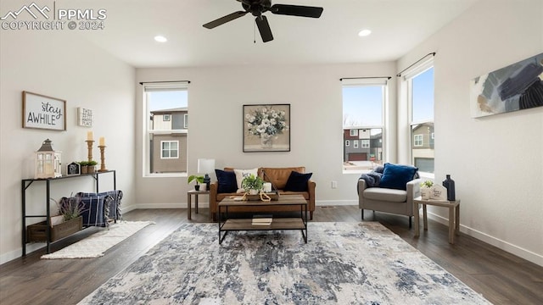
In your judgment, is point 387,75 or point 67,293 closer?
point 67,293

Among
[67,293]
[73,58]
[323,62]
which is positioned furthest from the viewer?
[323,62]

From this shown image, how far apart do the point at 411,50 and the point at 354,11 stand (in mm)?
1864

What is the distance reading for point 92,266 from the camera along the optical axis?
2244mm

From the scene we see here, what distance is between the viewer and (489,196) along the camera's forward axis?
2.68 meters

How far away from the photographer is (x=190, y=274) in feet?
6.76

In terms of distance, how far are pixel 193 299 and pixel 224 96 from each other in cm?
371

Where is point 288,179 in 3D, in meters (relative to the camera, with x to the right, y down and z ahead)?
(0.30, 0.48, 4.23)

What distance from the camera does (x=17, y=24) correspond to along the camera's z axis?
253 centimetres

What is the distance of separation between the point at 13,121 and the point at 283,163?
3730 millimetres

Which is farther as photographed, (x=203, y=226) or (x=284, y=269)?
(x=203, y=226)

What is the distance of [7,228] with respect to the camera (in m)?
2.38

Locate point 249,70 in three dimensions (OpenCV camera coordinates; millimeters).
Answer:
(-446, -1623, 4656)

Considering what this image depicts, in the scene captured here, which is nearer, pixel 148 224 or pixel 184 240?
pixel 184 240

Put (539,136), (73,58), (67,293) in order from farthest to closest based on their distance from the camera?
(73,58), (539,136), (67,293)

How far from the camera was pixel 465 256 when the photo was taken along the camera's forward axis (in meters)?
2.37

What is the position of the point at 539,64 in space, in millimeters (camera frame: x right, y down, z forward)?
(2426, -796, 2129)

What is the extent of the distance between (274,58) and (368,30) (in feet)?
5.35

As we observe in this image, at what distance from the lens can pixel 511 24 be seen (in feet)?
7.85

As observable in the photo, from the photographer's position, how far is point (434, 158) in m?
3.61

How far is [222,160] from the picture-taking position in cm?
468

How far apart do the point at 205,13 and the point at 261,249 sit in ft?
9.44

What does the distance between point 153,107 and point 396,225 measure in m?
4.92
